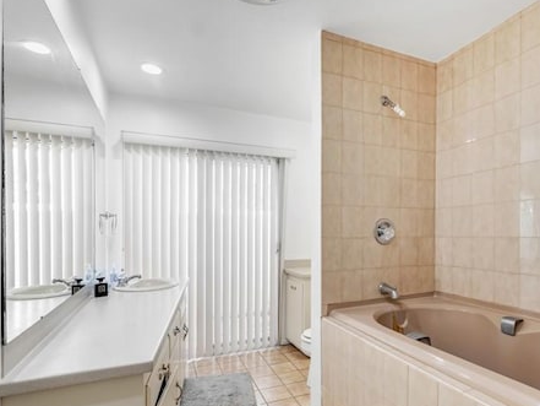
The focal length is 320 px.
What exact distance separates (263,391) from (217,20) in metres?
2.47

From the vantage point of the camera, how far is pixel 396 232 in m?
2.07

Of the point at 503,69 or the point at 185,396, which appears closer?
the point at 503,69

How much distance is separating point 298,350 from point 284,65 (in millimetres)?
2564

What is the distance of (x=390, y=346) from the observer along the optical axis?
50.2 inches

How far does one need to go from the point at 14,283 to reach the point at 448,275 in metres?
2.29

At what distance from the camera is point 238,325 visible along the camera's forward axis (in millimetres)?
3101

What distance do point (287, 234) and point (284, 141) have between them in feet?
3.22

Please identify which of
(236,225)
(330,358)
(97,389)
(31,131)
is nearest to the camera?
(97,389)

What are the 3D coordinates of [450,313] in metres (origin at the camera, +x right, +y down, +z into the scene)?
(1.16, 0.71, 1.86)

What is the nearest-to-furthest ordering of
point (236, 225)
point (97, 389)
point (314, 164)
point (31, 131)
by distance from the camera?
point (97, 389), point (31, 131), point (314, 164), point (236, 225)

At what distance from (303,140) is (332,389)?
248cm

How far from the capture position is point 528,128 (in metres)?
1.61

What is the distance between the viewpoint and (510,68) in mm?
1738

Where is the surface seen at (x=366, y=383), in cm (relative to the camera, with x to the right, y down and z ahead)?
(45, 83, 136)

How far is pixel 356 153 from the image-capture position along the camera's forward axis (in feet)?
6.54

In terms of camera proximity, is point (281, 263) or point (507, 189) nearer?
point (507, 189)

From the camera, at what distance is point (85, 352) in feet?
3.51

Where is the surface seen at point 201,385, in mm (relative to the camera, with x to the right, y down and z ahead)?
(-511, 1408, 2409)

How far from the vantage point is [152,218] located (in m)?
2.97

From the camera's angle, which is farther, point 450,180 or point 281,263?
point 281,263

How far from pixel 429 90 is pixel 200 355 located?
9.76 feet

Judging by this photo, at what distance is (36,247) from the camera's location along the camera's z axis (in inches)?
47.0
